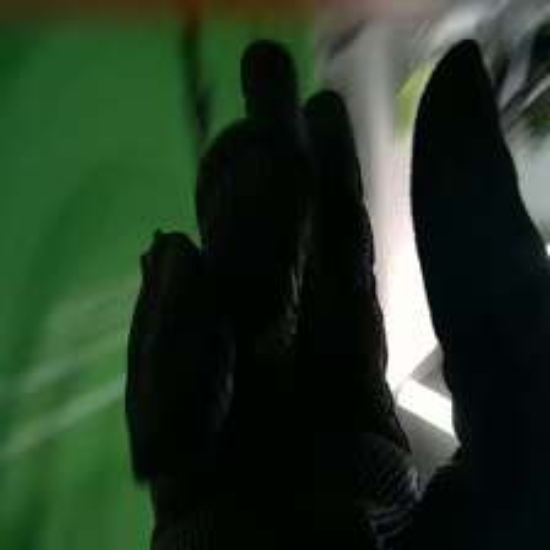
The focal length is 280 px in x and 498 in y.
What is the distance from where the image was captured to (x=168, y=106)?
0.391 metres

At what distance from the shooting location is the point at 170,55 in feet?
1.259

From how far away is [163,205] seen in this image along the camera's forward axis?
1.319 ft

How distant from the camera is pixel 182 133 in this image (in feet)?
1.330

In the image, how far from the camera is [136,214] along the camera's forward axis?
0.387 m

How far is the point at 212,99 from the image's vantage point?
16.57 inches

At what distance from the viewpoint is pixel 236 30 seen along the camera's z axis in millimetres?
425
